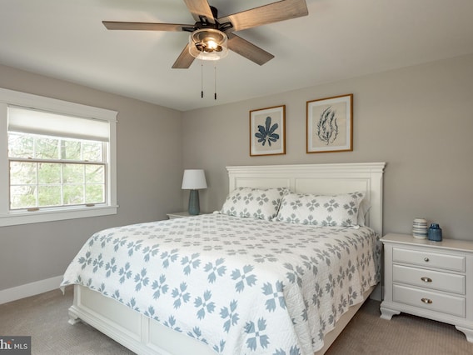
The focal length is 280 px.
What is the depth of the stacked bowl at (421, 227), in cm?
254.7
